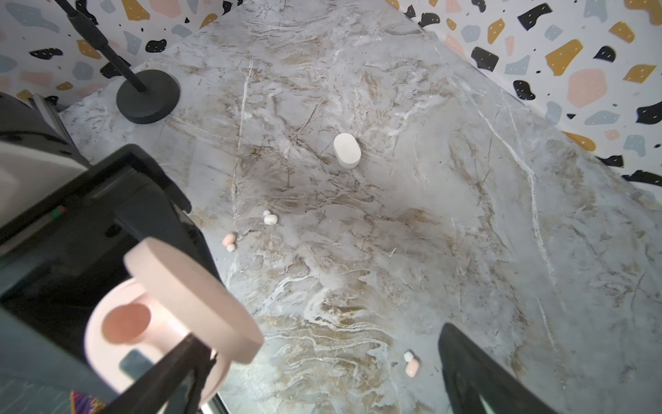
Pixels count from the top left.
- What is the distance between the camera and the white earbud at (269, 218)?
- 37.5 cm
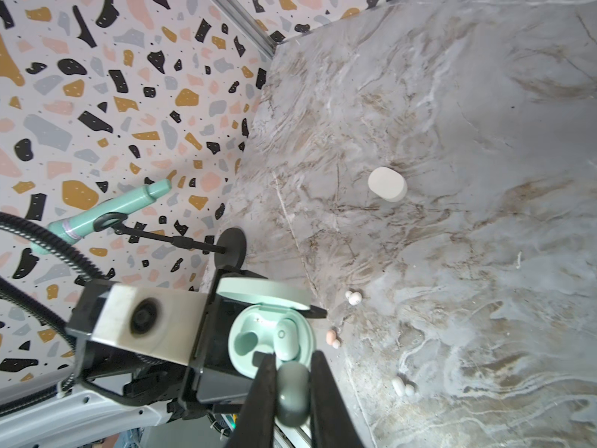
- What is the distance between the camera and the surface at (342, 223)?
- 44.4 cm
